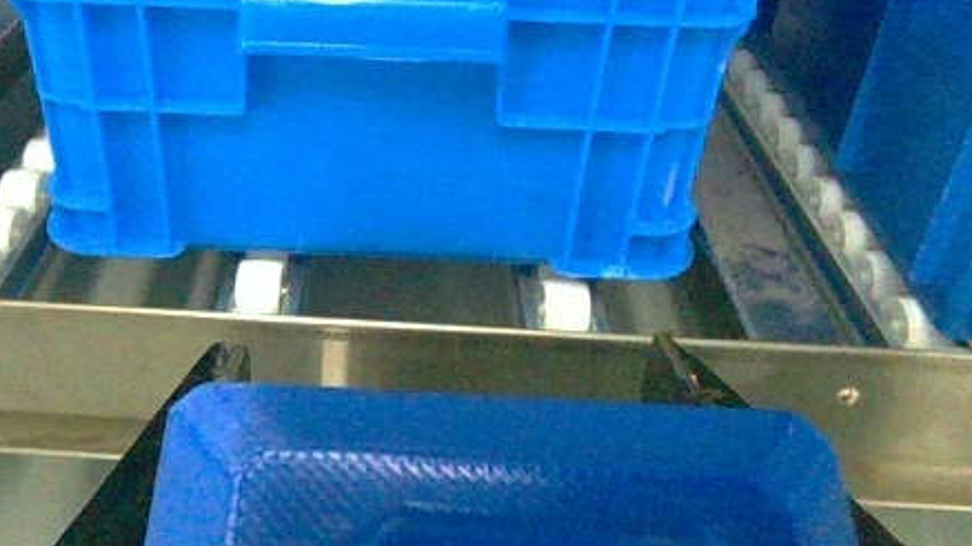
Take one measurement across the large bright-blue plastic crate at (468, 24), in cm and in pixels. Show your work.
Actual size ~ 29.0 cm
Opposite edges: (19, 6), (738, 36)
Size in pixels = sqrt((738 - 19)**2 + (36 - 6)**2) = 720 px
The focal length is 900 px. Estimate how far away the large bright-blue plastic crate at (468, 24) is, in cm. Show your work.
Depth = focal length * actual size / size in pixels = 900 * 29.0 / 720 = 36.2 cm
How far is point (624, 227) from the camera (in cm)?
40.6
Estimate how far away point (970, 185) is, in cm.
38.0
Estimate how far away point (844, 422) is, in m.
0.387
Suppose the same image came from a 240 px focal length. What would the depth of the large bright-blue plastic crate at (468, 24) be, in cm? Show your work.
Depth = focal length * actual size / size in pixels = 240 * 29.0 / 720 = 9.7 cm
